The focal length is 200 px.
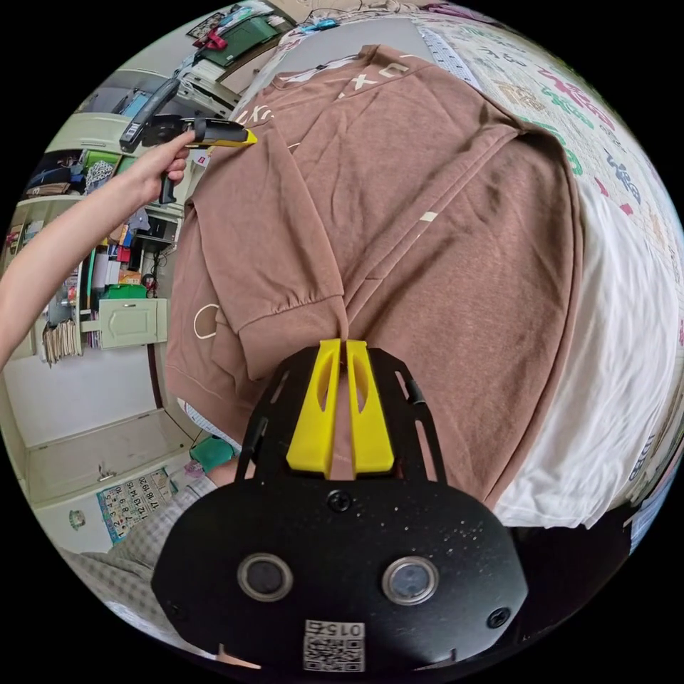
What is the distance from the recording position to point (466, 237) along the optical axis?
14.7cm

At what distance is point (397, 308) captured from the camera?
0.599 feet

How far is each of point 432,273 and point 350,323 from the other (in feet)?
0.315

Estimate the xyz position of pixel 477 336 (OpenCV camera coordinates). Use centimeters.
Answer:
(12.9, -1.1, 16.3)

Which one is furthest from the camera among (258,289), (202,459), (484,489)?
(202,459)

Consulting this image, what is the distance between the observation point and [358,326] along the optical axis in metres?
0.204

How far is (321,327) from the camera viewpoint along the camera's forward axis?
0.210 meters

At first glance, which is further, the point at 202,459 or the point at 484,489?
the point at 202,459

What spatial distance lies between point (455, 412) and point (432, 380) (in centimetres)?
4.6

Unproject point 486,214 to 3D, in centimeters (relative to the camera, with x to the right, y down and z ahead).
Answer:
(13.7, -12.6, 13.1)

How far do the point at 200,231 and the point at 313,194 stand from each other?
0.267 m

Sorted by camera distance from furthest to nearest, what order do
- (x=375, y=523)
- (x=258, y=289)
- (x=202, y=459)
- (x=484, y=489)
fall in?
(x=202, y=459) > (x=258, y=289) > (x=484, y=489) > (x=375, y=523)

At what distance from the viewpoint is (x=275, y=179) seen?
21.5 centimetres

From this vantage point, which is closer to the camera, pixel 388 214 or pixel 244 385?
pixel 388 214

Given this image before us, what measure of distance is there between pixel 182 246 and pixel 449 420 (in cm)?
57.7

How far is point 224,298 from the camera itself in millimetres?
254

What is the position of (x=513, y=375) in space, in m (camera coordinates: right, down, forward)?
(0.172, 0.027, 0.153)

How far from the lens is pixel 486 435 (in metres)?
0.166

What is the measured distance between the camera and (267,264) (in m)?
0.234

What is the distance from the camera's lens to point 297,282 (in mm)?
218

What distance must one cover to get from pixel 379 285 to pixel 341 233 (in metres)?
0.071

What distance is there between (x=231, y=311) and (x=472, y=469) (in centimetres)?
35.9

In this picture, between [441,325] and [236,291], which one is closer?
[441,325]
